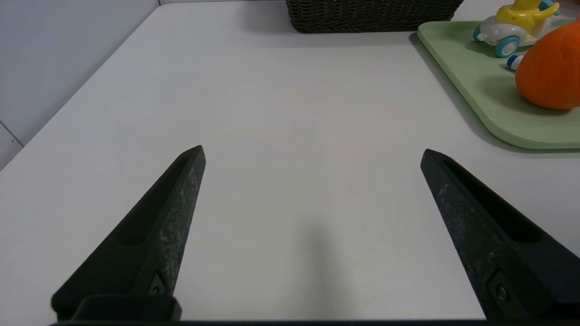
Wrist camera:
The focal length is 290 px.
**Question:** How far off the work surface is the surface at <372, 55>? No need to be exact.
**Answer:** 0.00 metres

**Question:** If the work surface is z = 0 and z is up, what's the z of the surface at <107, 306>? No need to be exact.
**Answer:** 0.11 metres

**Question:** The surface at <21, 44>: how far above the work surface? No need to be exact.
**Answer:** 0.06 metres

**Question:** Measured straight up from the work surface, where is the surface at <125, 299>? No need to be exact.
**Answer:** 0.11 metres

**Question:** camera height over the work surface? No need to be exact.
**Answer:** 0.17 metres

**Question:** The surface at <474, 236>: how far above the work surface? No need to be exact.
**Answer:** 0.09 metres

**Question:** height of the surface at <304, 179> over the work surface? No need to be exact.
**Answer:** 0.00 metres

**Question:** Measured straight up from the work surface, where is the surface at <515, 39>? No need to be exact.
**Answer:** 0.02 metres

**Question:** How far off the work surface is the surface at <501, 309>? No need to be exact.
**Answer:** 0.09 metres

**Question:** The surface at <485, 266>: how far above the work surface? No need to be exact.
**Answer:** 0.09 metres

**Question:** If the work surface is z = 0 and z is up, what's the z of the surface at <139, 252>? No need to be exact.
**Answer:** 0.11 metres

